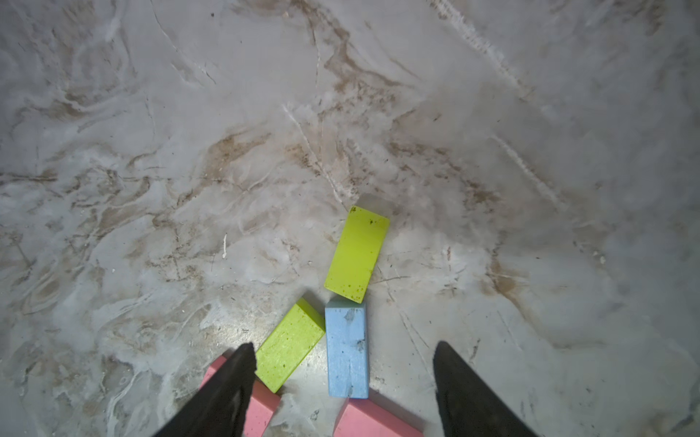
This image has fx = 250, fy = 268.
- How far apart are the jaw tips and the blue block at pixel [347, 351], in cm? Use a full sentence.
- From the end effector fingertips to the blue block at pixel [347, 351] it is 9.0 cm.
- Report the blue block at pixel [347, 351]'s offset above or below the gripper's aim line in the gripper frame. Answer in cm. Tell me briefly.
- Go 7.2 cm down.
